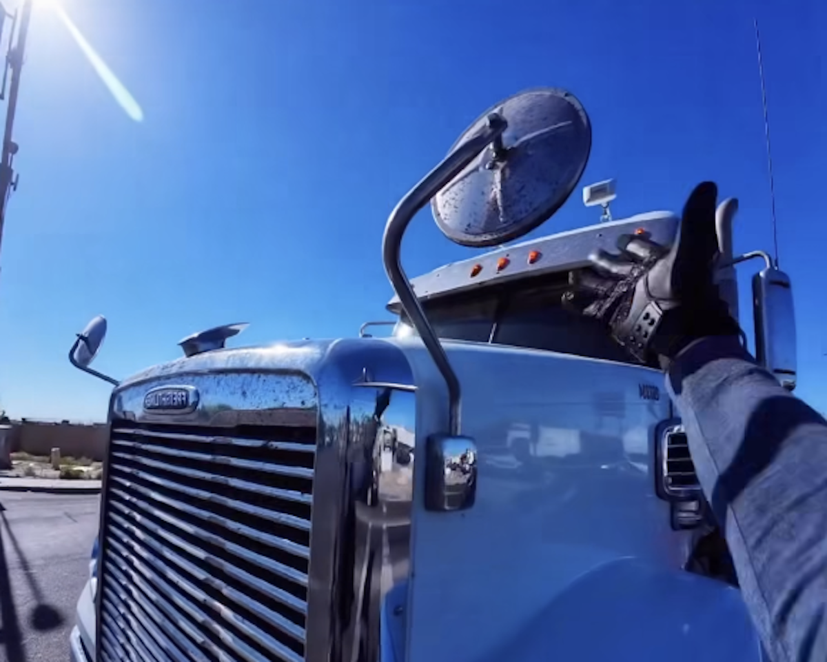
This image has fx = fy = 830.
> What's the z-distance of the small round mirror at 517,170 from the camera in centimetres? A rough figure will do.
90
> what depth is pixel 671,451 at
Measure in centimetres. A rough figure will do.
100
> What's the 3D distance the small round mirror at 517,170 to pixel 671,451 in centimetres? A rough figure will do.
39
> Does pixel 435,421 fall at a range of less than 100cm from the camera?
Yes
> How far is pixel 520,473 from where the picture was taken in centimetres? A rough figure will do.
80
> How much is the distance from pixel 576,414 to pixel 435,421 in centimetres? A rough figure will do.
21
